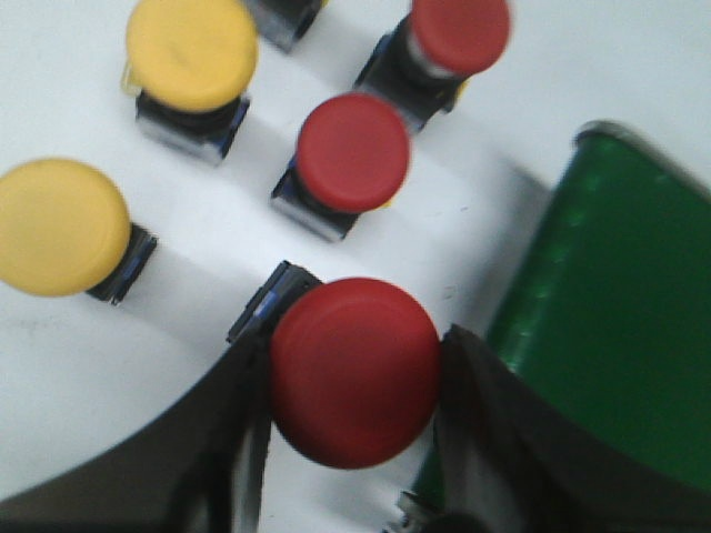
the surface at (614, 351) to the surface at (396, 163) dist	11 centimetres
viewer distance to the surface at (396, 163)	18 centimetres
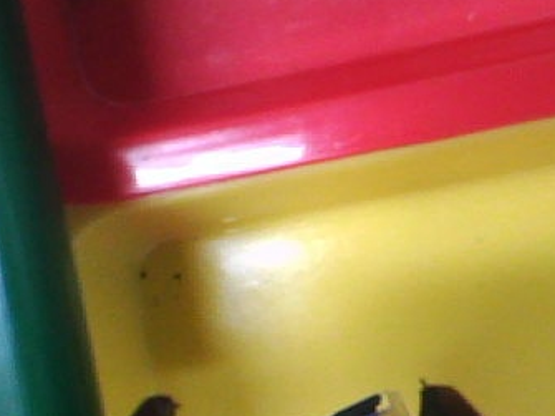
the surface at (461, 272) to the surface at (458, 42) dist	6 centimetres
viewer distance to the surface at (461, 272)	20 centimetres
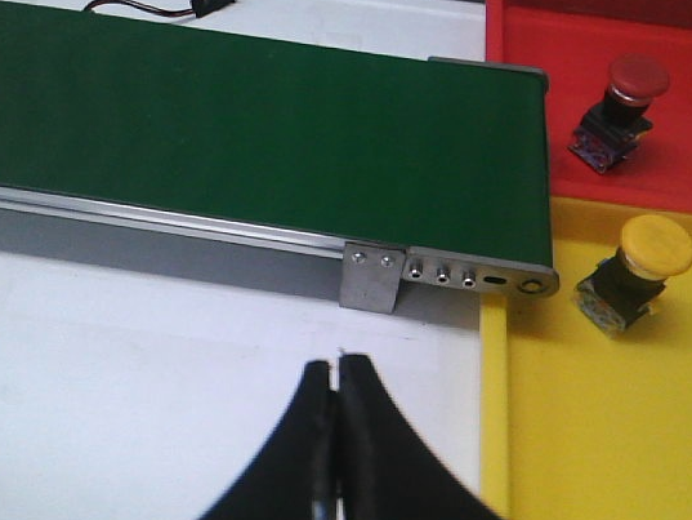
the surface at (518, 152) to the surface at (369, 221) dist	10 centimetres
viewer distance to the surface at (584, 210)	41 centimetres
